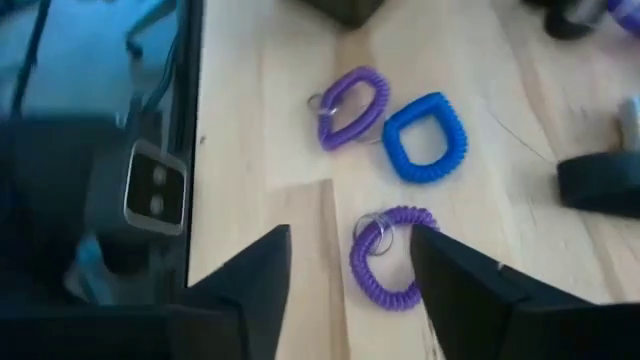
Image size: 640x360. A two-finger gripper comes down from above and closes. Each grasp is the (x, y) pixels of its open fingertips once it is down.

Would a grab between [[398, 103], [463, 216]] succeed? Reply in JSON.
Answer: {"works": false, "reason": "blocked"}

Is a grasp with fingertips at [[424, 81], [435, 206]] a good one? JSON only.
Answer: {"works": true}

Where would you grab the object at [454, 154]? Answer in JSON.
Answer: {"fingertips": [[368, 188], [475, 95]]}

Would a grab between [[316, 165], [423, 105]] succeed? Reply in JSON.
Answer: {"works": false, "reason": "slips"}

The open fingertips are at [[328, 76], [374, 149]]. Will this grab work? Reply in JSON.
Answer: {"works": true}

